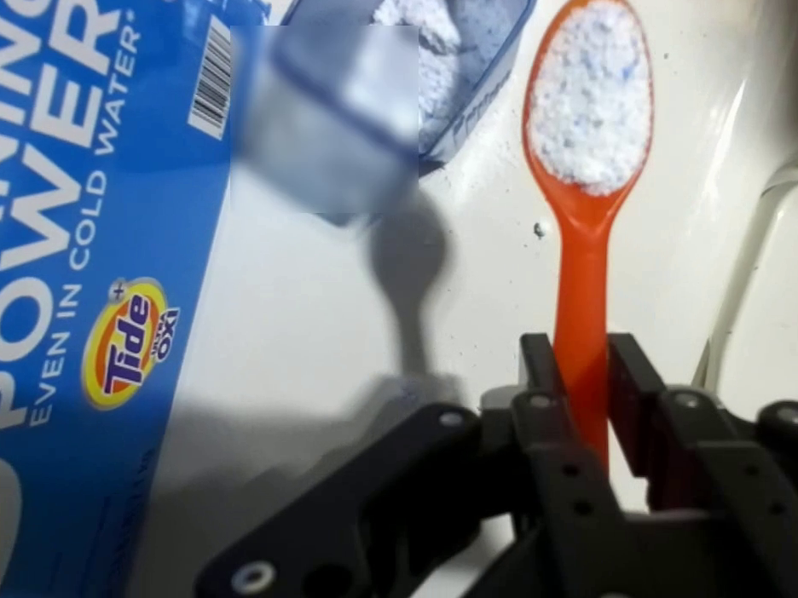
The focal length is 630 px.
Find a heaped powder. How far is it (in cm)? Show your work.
Location: (587, 128)
Edge pixels: (532, 89), (651, 103)
Size in pixels = √((651 - 532)² + (103 - 89)²) = 120 px
Physical size ≈ 3.0 cm
Depth = focal length · physical size / size in pixels = 630 · 3.0 / 120 = 15.8 cm
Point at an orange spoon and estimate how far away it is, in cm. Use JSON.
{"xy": [584, 211], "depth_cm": 15.6}
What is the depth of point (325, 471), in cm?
26.7
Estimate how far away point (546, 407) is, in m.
0.124
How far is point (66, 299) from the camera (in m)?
0.178
